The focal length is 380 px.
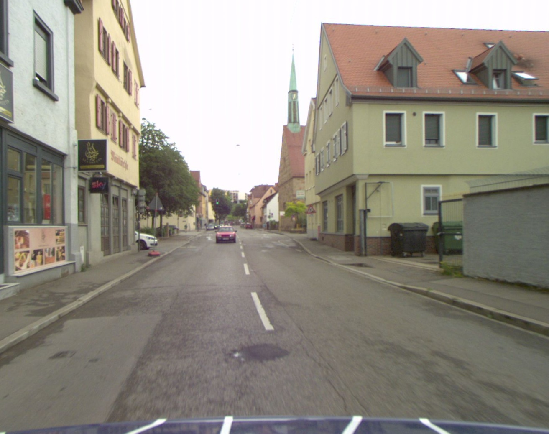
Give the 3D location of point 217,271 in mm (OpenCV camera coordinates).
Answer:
(-2071, 1903, 13045)

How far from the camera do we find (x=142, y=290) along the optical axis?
963cm

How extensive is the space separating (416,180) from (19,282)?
15842 mm

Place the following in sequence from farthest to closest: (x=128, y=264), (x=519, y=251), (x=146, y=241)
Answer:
(x=146, y=241)
(x=128, y=264)
(x=519, y=251)

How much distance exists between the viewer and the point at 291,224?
66447 millimetres

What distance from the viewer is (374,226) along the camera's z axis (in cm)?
1742

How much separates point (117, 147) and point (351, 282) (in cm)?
1113

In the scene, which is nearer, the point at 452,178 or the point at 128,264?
the point at 128,264

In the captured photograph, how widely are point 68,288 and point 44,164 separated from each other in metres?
3.50

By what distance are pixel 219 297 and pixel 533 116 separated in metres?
17.4

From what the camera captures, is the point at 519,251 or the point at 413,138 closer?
the point at 519,251

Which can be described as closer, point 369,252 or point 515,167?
point 369,252

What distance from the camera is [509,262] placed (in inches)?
357

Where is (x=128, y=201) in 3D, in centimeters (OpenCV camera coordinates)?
(-749, -77, 1841)

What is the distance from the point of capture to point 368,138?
17163mm

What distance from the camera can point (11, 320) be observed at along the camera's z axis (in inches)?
238

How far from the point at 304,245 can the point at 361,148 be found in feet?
36.1

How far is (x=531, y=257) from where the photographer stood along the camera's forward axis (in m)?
8.47

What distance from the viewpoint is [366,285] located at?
10.7 m

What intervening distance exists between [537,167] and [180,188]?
27765 millimetres

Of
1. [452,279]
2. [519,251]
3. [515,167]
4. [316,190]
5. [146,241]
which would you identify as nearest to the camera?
[519,251]

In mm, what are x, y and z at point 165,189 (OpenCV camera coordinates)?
(-10662, -2608, 35578)

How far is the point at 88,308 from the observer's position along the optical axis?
754 cm
